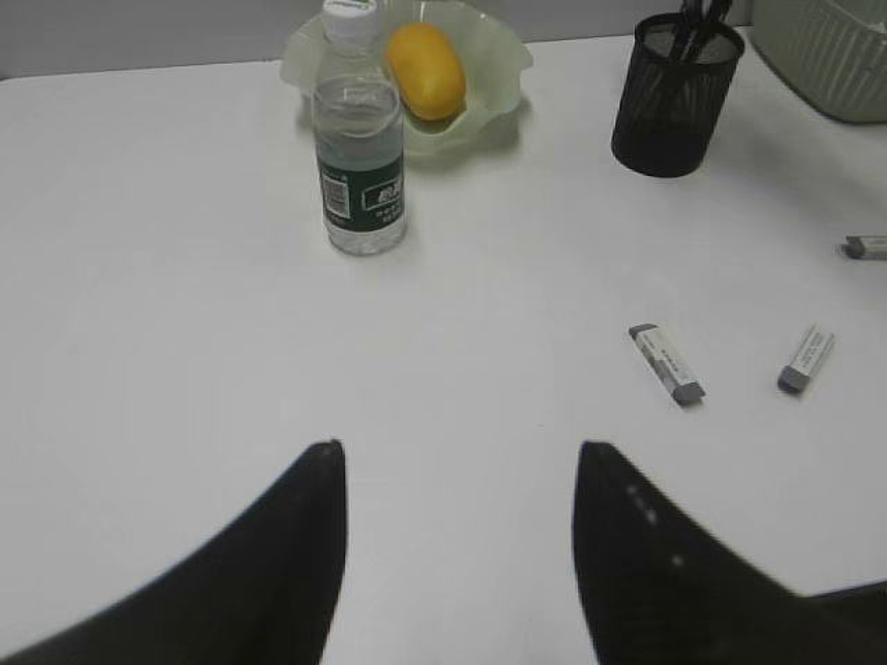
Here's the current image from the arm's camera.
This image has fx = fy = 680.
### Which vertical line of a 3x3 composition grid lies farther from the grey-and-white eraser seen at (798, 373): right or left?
left

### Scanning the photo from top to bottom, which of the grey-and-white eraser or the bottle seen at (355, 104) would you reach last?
the grey-and-white eraser

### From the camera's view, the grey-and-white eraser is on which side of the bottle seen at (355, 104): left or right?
right

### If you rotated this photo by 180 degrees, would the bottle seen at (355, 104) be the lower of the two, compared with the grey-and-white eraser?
yes

